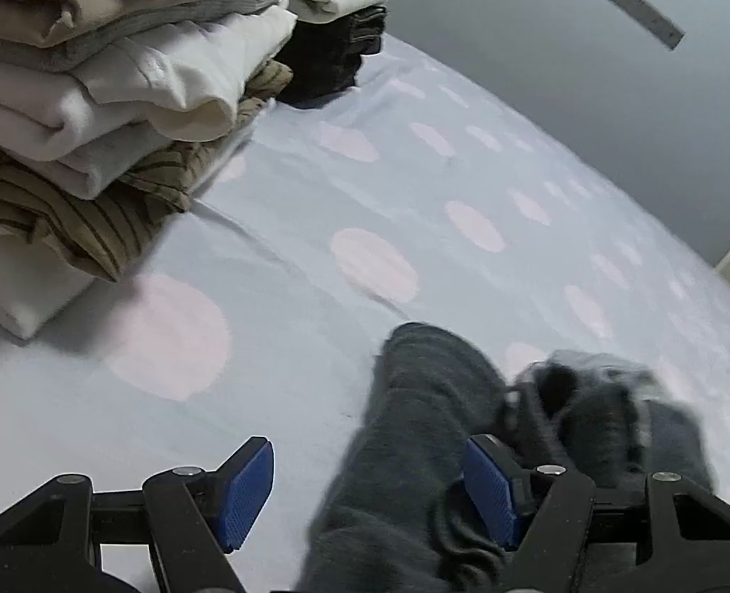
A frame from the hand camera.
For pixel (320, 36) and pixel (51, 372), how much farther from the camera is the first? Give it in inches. approx. 10.4 inches
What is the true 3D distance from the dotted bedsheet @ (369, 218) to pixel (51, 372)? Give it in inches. approx. 10.8 inches
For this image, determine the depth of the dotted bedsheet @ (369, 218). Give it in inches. approx. 16.2 inches
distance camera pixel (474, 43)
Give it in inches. approx. 69.6 inches
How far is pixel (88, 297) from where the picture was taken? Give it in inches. approx. 8.9 inches
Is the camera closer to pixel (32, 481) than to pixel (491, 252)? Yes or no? yes
